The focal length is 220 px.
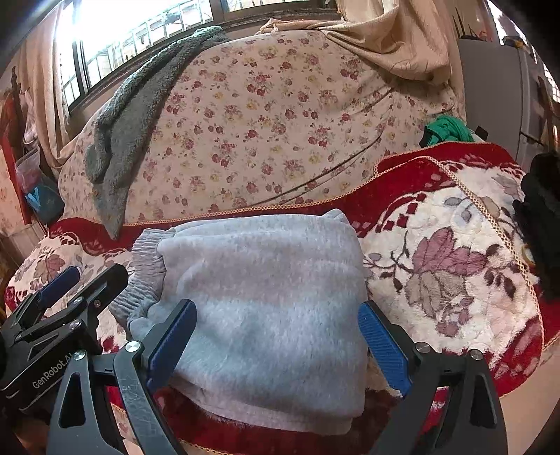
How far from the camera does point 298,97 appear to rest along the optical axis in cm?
47.9

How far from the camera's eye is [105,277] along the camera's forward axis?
0.10 meters

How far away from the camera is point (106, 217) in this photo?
22.62 inches

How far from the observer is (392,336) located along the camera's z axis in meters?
0.08

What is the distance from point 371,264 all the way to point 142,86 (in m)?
0.80

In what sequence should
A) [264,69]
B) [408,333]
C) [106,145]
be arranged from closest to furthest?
[408,333] → [264,69] → [106,145]

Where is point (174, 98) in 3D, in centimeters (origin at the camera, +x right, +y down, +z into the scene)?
(-30.5, -42.2, 48.2)

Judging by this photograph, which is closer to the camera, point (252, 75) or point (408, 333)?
point (408, 333)

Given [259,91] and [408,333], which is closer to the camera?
[408,333]

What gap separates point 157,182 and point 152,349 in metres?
0.62

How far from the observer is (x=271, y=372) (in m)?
0.14

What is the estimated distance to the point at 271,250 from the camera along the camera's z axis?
0.682ft

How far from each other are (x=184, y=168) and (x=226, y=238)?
445mm

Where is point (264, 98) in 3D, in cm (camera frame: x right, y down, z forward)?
(-3.4, -38.0, 48.2)

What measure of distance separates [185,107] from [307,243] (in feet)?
1.85

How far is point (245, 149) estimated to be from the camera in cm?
52.0

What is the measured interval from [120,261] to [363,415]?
62.9 cm

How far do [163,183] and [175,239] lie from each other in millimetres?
448

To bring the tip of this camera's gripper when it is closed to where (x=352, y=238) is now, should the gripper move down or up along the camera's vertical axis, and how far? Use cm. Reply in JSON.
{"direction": "up", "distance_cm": 3.9}

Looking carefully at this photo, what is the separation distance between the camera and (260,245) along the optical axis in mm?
208

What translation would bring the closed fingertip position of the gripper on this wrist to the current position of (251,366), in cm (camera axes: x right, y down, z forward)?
(-2.0, 5.9, 1.2)

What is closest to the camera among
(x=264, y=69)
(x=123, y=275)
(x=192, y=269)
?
(x=123, y=275)

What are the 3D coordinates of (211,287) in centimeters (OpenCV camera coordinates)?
(-6.1, 4.4, 19.4)

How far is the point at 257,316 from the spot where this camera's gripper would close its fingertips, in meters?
0.06

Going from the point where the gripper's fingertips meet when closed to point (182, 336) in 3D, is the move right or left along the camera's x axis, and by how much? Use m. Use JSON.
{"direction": "left", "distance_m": 0.048}

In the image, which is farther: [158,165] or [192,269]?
[158,165]

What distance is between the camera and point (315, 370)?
0.14 m
